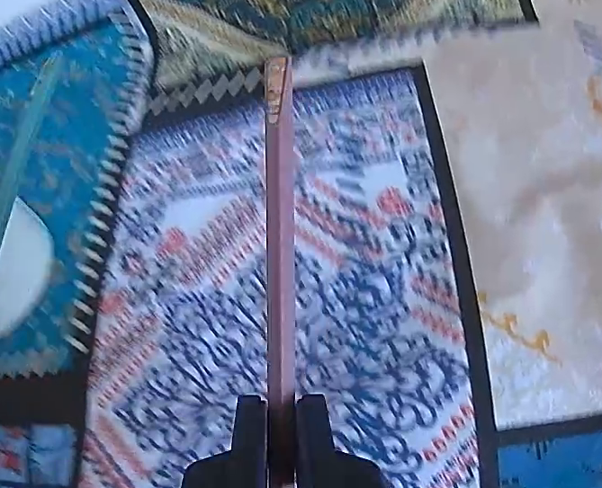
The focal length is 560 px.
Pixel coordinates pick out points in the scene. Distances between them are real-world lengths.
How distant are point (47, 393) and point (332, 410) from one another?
14.3 centimetres

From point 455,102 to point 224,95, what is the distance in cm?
13.4

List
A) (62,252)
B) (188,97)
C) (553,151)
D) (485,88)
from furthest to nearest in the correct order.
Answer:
(188,97)
(62,252)
(485,88)
(553,151)

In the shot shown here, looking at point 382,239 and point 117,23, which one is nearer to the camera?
point 382,239

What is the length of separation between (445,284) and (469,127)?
8.5cm

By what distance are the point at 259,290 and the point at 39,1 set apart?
28.0 cm

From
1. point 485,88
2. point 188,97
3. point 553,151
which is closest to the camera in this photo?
point 553,151

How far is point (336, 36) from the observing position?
12.54 inches

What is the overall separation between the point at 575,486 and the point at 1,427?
0.857 ft

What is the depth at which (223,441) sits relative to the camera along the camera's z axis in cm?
20.9

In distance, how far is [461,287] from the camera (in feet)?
0.705

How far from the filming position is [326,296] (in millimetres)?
232

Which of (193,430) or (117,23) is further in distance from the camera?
(117,23)

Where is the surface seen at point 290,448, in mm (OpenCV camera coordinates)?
(-2, 45, 115)

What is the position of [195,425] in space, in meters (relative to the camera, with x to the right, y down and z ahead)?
(-0.043, 0.074, 0.217)

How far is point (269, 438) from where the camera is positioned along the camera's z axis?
0.115 metres

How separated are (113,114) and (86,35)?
0.074 m

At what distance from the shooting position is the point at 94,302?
265 mm

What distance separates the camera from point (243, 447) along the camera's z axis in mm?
97

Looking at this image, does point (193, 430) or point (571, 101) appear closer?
point (193, 430)

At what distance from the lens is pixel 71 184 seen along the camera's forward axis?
31.7 cm

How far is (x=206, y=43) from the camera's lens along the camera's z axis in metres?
0.350

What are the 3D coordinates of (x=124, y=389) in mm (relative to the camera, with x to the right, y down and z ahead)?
(-79, 65, 235)
